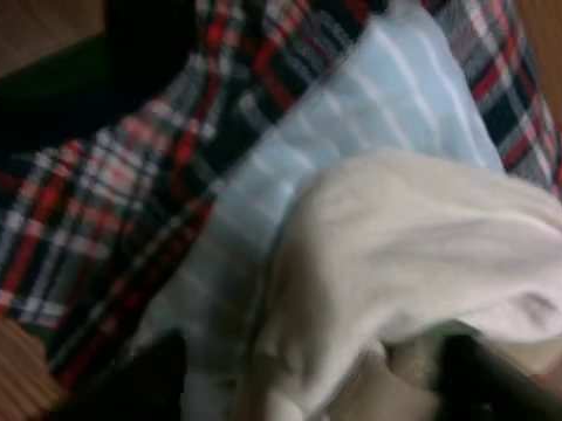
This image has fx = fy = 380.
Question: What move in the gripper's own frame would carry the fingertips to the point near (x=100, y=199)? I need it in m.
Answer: left: 0.083 meters, then up: 0.014 meters, then forward: 0.058 meters

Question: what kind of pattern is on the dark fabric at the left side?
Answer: it has a plaid pattern of red, white and dark lines.

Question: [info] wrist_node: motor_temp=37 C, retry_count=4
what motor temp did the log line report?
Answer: 37 c

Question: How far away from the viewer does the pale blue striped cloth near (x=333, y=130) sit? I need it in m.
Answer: 0.132 meters

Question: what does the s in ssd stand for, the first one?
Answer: solid

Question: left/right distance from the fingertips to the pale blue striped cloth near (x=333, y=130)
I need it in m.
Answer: right: 0.004 meters

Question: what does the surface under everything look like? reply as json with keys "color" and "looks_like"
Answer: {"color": "brown", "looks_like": "wood"}

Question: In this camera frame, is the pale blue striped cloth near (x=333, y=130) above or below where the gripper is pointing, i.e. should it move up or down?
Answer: up

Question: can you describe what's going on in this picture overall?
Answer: it's a blurry close-up of a loose pile of fabric on a brown surface. a crumpled off-white cloth lies over a pale blue one, with dark plaid fabric around them. some dark, out-of-focus shapes poke in at the edges.

